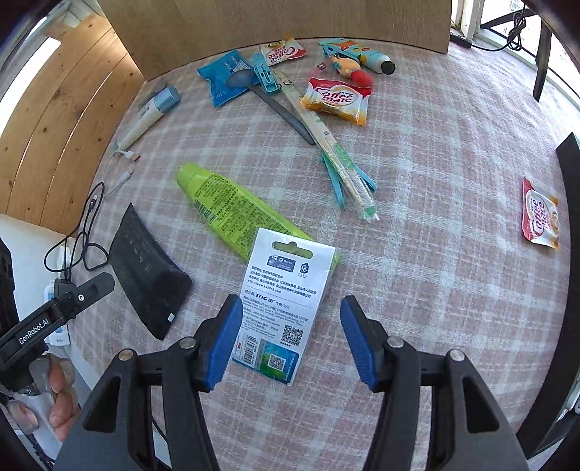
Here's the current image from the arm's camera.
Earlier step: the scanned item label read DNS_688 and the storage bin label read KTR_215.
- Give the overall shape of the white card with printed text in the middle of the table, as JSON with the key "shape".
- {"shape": "rectangle"}
- More than 13 in between the camera and point <444, 133>? Answer yes or no.
- no
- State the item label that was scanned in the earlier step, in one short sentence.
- The scanned item label was DNS_688.
- What depth does the camera see the spot at <359, 56> at in inches?
- 6.6 in
- Find the distance between the white card packet at <283, 308> and the camera. Give it in inches.
- 5.6 in
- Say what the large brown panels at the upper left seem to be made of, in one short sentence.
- They seem to be made of wood.
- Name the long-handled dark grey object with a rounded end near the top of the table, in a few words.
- A dark grey spoon
